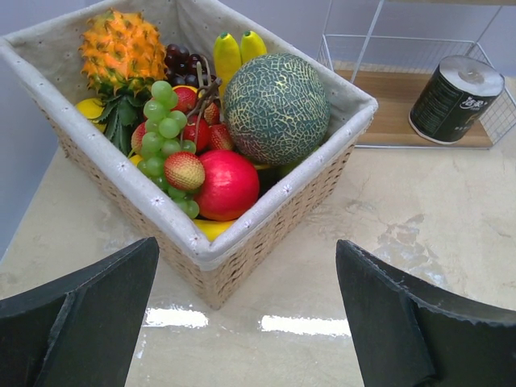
**How far forward must the end effector still travel before its fingertips draw even with the fruit basket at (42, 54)?**
289 mm.

**Where does the fruit basket sit, left or right, with respect to the gripper?**
Left.

